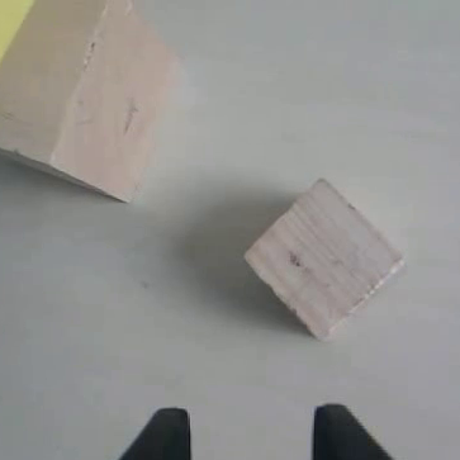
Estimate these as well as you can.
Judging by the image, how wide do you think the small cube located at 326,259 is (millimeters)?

Around 51 millimeters, I'd say.

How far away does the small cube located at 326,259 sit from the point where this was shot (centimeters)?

Estimated at 26.2 centimeters.

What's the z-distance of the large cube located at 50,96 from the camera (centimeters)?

26.2 centimeters from the camera.

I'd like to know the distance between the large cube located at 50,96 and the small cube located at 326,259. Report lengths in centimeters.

Approximately 13.4 centimeters.

